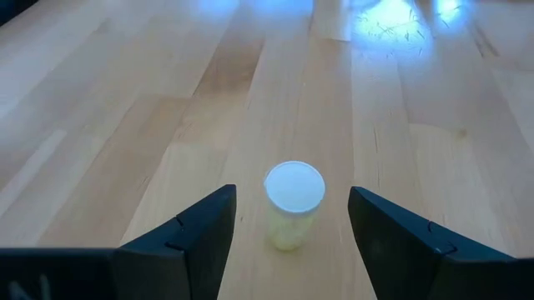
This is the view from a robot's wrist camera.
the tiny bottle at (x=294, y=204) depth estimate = 4.5 in
